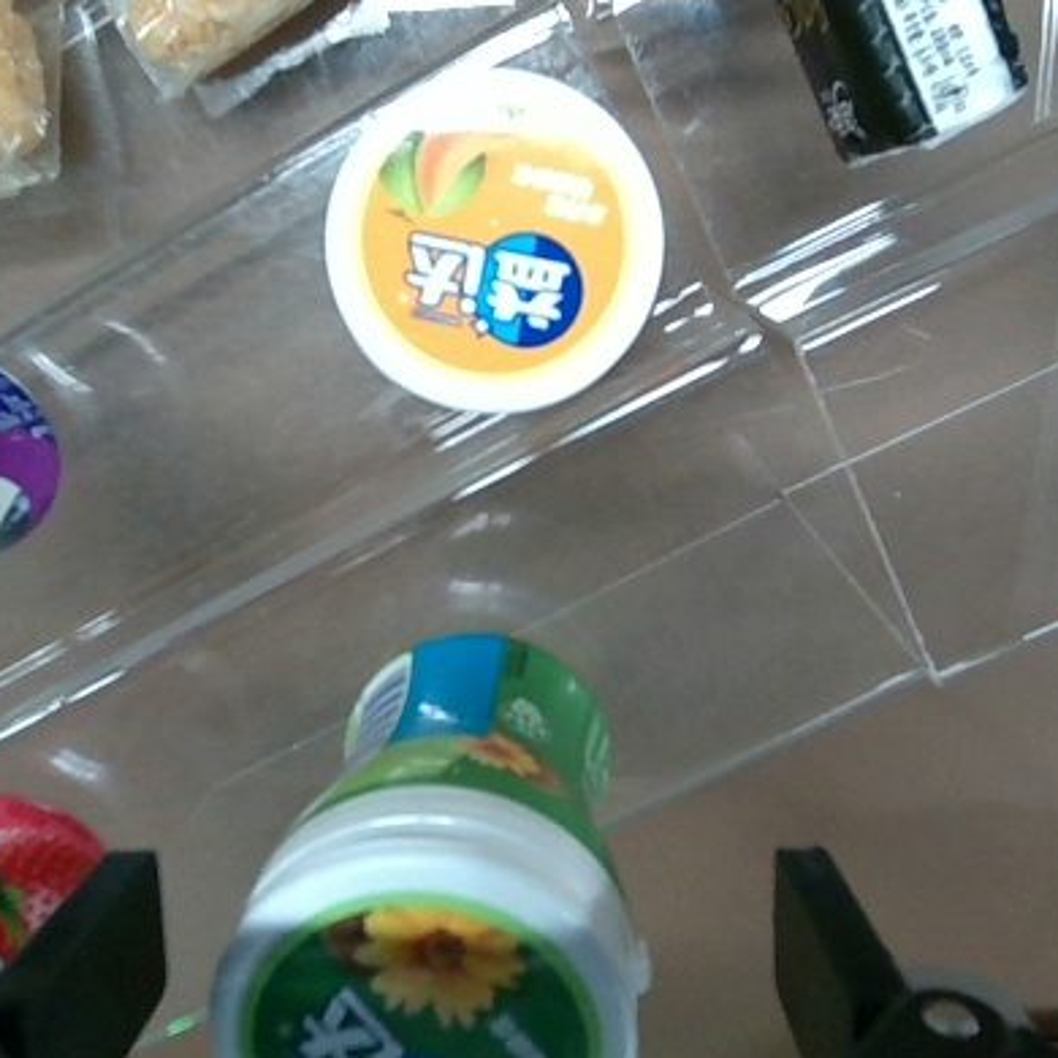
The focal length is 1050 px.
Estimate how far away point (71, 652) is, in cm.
36.7
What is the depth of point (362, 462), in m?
0.348
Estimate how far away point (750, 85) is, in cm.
31.7
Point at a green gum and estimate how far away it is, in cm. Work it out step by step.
Position in the image: (429, 1007)
Endpoints: (250, 891), (622, 891)
Size in the image = 622 − 250 = 372 px
Real size ≈ 4.8 cm
Distance from the camera = focal length × real size ÷ size in the image = 1050 × 4.8 ÷ 372 = 13.5 cm
